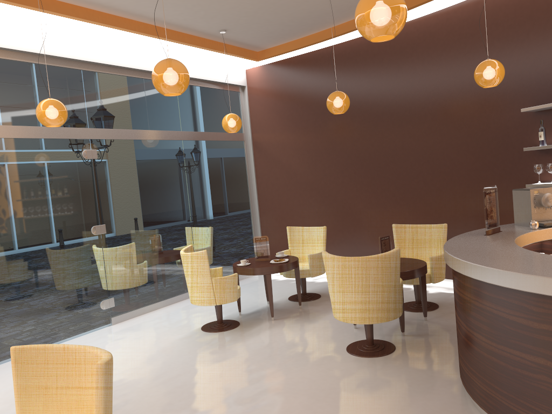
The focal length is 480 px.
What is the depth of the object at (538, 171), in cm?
549.4
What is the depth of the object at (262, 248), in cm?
634.4
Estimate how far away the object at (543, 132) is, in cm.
539.4
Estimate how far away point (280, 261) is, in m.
6.154
